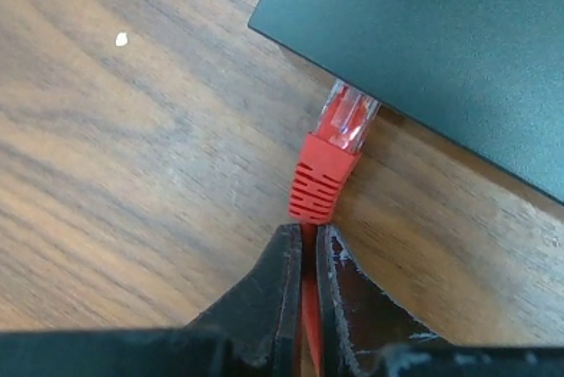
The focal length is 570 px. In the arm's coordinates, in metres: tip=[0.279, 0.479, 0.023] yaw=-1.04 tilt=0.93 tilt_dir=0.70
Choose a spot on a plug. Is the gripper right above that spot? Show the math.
Plug: at (327, 161)
Going straight down, the gripper lands at: (314, 235)
Offset right in the picture: about 0.006 m
Offset up in the picture: about 0.020 m
Picture right, in the arm's axes = (cos(yaw), sin(yaw)) = (cos(-1.04), sin(-1.04)) = (0.506, -0.862)
Picture up, in the arm's axes = (-sin(yaw), cos(yaw)) = (0.862, 0.506)
Move = offset right * picture right + offset up * picture up = 0.006 * (0.506, -0.862) + 0.020 * (0.862, 0.506) = (0.020, 0.005) m
Goal = tip + move = (0.279, 0.479) + (0.020, 0.005) = (0.299, 0.484) m
Distance to move = sqrt(0.020^2 + 0.005^2) = 0.021 m
Lined up (within 0.02 m)? 0.021 >= 0.02, so no
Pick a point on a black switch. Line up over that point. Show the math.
Black switch: at (534, 3)
Going straight down, the gripper lands at: (314, 235)
Offset right in the picture: about 0.054 m
Offset up in the picture: about 0.053 m
Picture right, in the arm's axes = (cos(yaw), sin(yaw)) = (cos(-1.04), sin(-1.04)) = (0.506, -0.862)
Picture up, in the arm's axes = (-sin(yaw), cos(yaw)) = (0.862, 0.506)
Move = offset right * picture right + offset up * picture up = 0.054 * (0.506, -0.862) + 0.053 * (0.862, 0.506) = (0.073, -0.020) m
Goal = tip + move = (0.279, 0.479) + (0.073, -0.020) = (0.352, 0.459) m
Distance to move = sqrt(0.073^2 + (-0.020)^2) = 0.076 m
Lined up already (within 0.02 m)? 0.076 >= 0.02, so no
